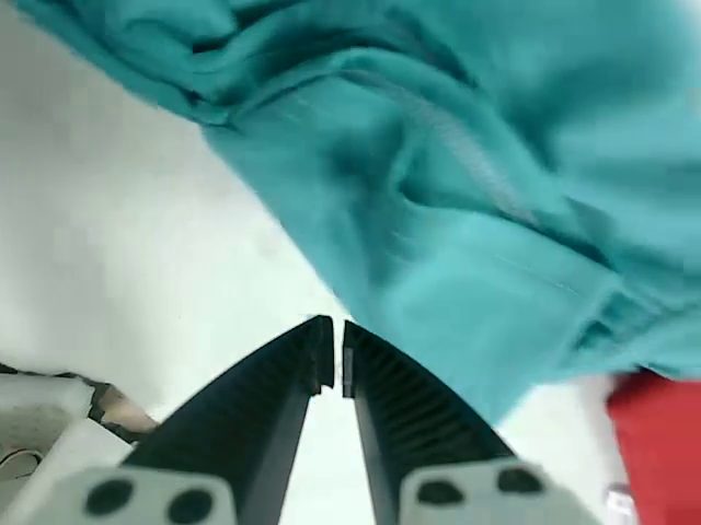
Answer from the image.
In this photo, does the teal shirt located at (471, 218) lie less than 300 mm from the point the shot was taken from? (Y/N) Y
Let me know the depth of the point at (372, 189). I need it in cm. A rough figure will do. The distance between the lens and the point at (372, 189) is 15 cm.
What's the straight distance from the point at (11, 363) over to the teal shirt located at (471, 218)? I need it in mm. Taking depth into account, the point at (11, 363) and the teal shirt located at (471, 218) are 220 mm apart.
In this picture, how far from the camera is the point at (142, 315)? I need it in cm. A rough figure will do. The point at (142, 315) is at a depth of 20 cm.
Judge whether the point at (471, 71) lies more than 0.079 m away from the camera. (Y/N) Y
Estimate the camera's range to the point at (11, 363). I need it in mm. From the viewpoint of this photo, the point at (11, 363) is 229 mm away.
